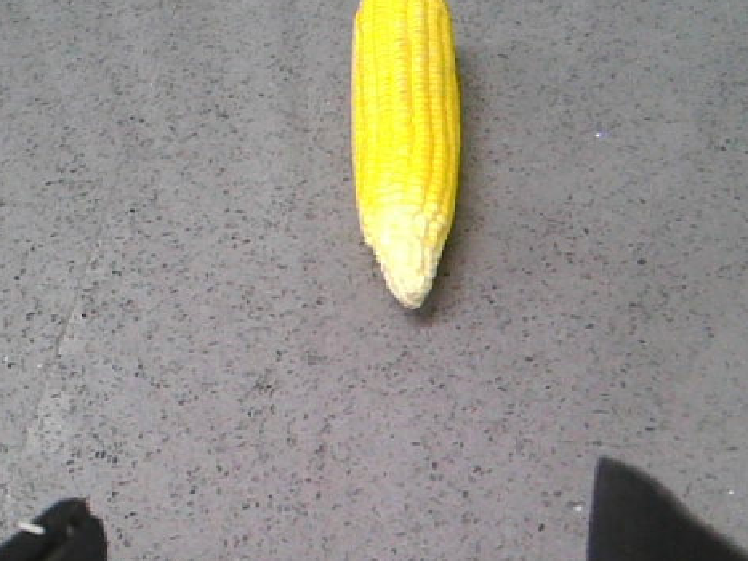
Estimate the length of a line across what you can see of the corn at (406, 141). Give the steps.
Real size ≈ 4.5 cm
Edges: (353, 141), (458, 141)
Size in pixels = 458 − 353 = 105 px
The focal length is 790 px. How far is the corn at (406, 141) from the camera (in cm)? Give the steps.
Distance from the camera = focal length × real size / size in pixels = 790 × 4.5 / 105 = 33.9 cm
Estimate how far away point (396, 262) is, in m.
0.30
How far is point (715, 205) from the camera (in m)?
0.35
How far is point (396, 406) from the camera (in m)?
0.30
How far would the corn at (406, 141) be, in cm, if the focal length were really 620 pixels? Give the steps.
Distance from the camera = focal length × real size / size in pixels = 620 × 4.5 / 105 = 26.6 cm
